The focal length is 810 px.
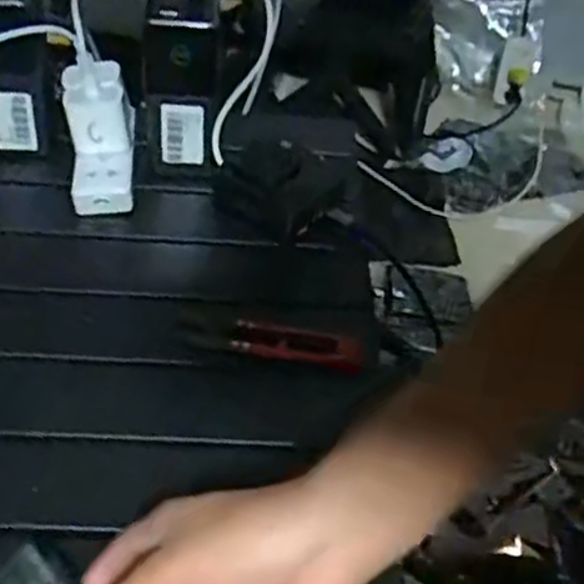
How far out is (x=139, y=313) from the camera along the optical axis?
54.8cm

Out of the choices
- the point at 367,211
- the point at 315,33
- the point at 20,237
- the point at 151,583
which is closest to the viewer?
the point at 151,583

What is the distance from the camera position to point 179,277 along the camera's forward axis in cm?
62.9

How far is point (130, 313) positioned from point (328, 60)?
1.067 m

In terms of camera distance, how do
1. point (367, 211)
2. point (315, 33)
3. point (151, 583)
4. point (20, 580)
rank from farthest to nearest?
point (315, 33) > point (367, 211) > point (20, 580) > point (151, 583)

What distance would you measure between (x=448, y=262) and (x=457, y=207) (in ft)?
0.387

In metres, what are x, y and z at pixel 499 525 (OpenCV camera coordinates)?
(0.196, 0.221, 0.770)

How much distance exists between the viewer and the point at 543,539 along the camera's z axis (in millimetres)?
766

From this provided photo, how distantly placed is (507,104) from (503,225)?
0.259 metres

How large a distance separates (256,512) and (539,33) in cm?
140.4

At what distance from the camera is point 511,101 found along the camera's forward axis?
1439mm

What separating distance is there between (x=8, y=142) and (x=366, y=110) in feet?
2.988

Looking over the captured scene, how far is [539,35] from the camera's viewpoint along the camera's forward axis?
1.515 metres

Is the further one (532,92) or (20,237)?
(532,92)

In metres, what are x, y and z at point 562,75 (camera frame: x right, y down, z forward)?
(0.516, -0.414, 1.565)

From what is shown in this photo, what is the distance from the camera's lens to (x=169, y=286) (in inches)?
25.06

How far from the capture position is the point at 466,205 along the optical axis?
4.396 feet

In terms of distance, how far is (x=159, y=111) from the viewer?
60.7 cm

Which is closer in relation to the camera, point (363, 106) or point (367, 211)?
point (367, 211)

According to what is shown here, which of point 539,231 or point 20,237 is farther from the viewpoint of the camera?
point 539,231

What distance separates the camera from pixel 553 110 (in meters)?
1.510

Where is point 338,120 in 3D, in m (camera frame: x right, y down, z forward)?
(0.082, -0.301, 1.430)

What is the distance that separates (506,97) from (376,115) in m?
0.229
